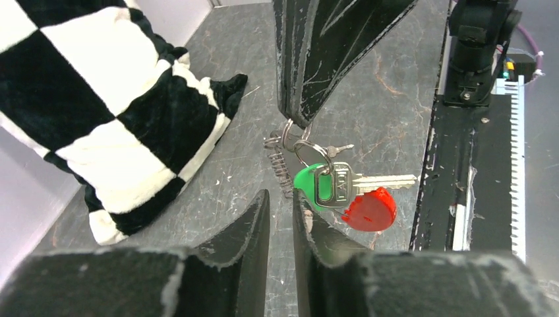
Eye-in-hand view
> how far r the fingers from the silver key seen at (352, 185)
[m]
0.039 m
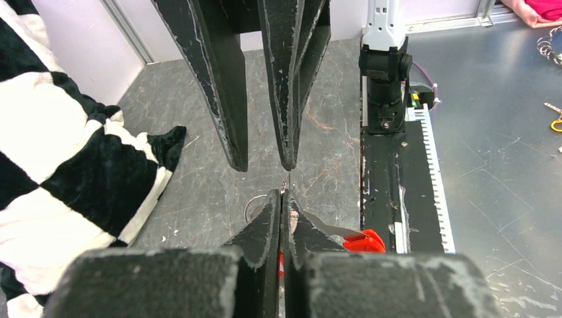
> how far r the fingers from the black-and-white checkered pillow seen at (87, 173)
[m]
0.438 m
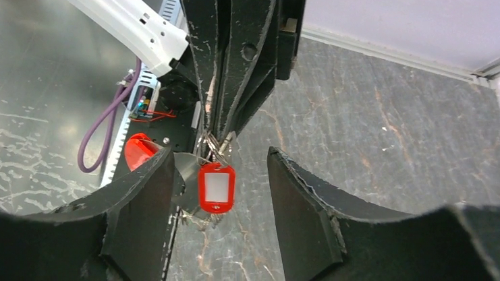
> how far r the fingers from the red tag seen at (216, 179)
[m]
0.031 m
